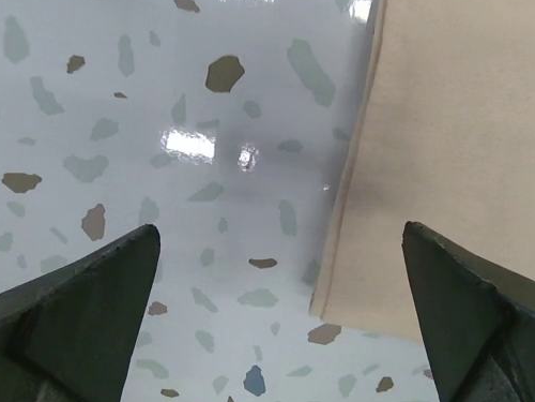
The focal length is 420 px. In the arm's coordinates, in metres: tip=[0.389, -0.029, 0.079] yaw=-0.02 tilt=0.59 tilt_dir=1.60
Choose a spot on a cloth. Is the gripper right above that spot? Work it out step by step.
Cloth: at (498, 132)
Going straight down, the gripper lands at: (289, 183)
Gap right in the image ≈ 0.095 m
Gap up in the image ≈ 0.026 m
Image right, in the arm's axes = (cos(yaw), sin(yaw)) = (cos(-0.02), sin(-0.02)) = (1.000, -0.020)
Image up, in the arm's axes = (-sin(yaw), cos(yaw)) = (0.020, 1.000)
Move = gap right * image right + gap up * image up = 0.095 * (1.000, -0.020) + 0.026 * (0.020, 1.000) = (0.096, 0.024) m
New position = tip + move = (0.389, -0.029) + (0.096, 0.024) = (0.485, -0.005) m
Distance to move = sqrt(0.096^2 + 0.024^2) = 0.099 m
Lined up (within 0.02 m)? 0.099 >= 0.02, so no
